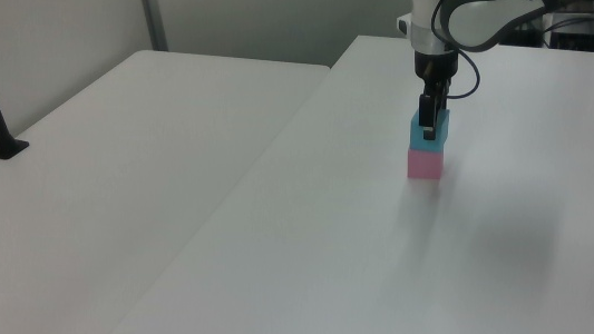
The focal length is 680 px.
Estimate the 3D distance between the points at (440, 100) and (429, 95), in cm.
4.3
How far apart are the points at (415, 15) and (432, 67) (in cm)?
9.5
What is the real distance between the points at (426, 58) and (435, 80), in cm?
4.4
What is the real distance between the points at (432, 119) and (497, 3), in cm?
27.1
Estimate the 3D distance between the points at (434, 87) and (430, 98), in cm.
2.9
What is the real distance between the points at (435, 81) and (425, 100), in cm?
3.8
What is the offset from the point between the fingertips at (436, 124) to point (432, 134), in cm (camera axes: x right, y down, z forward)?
-1.5, 2.5, -5.0
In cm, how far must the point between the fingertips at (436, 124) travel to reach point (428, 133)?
5.9
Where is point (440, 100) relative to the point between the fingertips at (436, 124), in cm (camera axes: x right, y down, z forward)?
-0.6, -3.1, -7.6
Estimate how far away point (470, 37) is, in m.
0.992
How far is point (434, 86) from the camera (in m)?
1.185
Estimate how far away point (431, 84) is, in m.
1.184
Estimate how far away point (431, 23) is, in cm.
110.2
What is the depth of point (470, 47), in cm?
101.1
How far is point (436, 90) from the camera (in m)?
1.188
